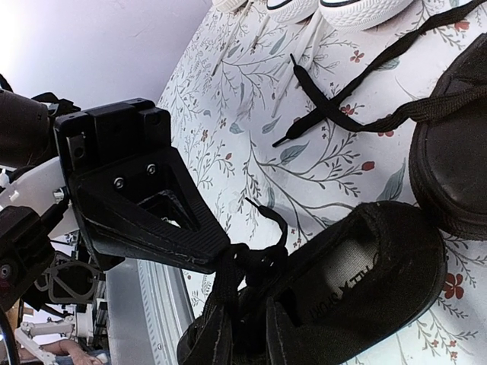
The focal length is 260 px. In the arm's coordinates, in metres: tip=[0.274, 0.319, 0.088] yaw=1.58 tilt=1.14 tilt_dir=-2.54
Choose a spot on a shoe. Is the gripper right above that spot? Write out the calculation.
Shoe: pixel (348, 15)
Where the gripper would land: (248, 313)
Offset right in the image ≈ 0.064 m
Offset up in the image ≈ 0.170 m
Image right, in the arm's axes = (cos(yaw), sin(yaw)) = (cos(1.58), sin(1.58)) = (-0.009, 1.000)
Image up, in the arm's axes = (-sin(yaw), cos(yaw)) = (-1.000, -0.009)
Move = offset right · image right + offset up · image up = 0.064 · (-0.009, 1.000) + 0.170 · (-1.000, -0.009) = (-0.171, 0.062) m
New position = tip + move = (0.274, 0.319) + (-0.171, 0.062) = (0.103, 0.381) m
Distance to move = √((-0.171)² + 0.062²) = 0.182 m
Lined up (within 0.02 m)? 0.182 ≥ 0.02, so no
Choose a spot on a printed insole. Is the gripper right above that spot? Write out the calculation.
Printed insole: pixel (320, 288)
Where the gripper would land: (248, 313)
Offset right in the image ≈ -0.008 m, ignoring height (the point only appears right of the landing spot because of the viewpoint)
Offset up in the image ≈ 0.007 m
Image right, in the arm's axes = (cos(yaw), sin(yaw)) = (cos(1.58), sin(1.58)) = (-0.009, 1.000)
Image up, in the arm's axes = (-sin(yaw), cos(yaw)) = (-1.000, -0.009)
Move = offset right · image right + offset up · image up = -0.008 · (-0.009, 1.000) + 0.007 · (-1.000, -0.009) = (-0.007, -0.008) m
New position = tip + move = (0.274, 0.319) + (-0.007, -0.008) = (0.267, 0.311) m
Distance to move = √((-0.007)² + (-0.008)²) = 0.011 m
Lined up (within 0.02 m)? 0.011 < 0.02, so yes
